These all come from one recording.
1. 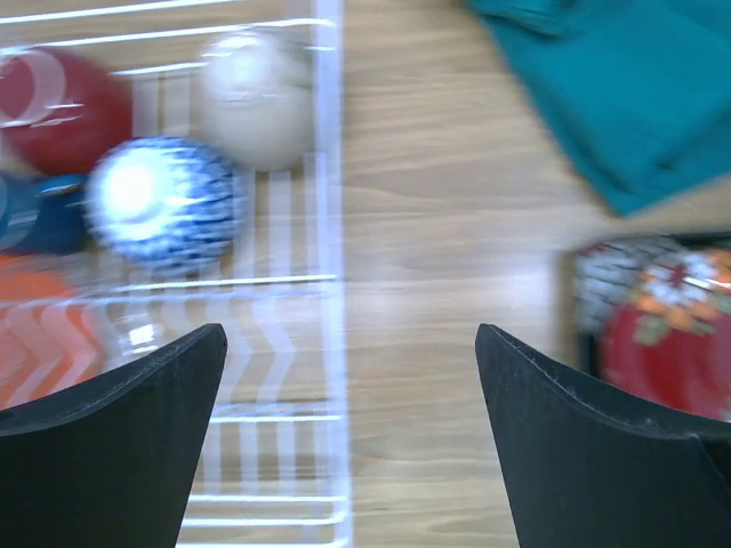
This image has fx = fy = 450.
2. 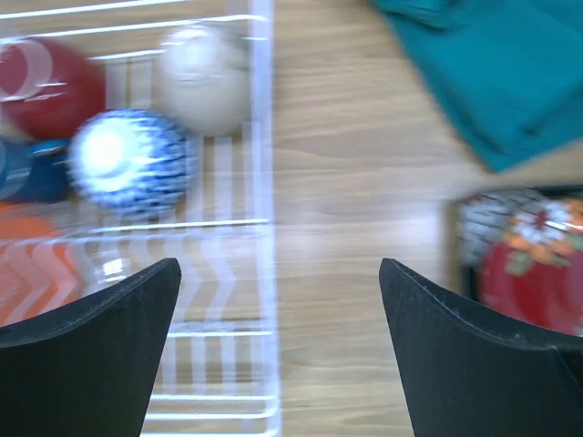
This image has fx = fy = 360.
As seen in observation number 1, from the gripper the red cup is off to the left.
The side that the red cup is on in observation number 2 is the left.
